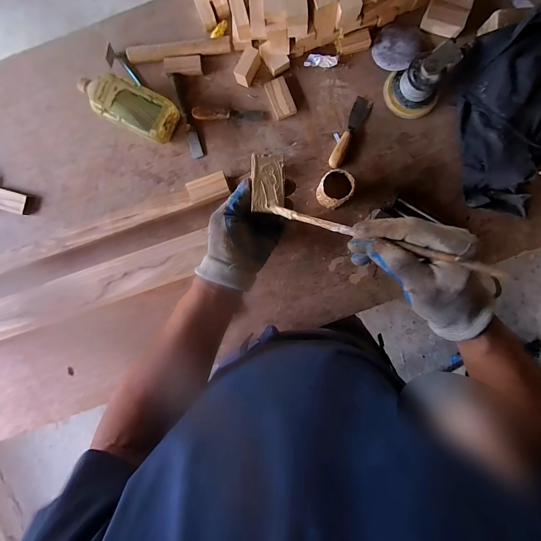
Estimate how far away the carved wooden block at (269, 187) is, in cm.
39.6
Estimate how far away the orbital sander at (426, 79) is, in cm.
59.3
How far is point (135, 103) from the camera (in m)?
0.58
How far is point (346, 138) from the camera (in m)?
0.63
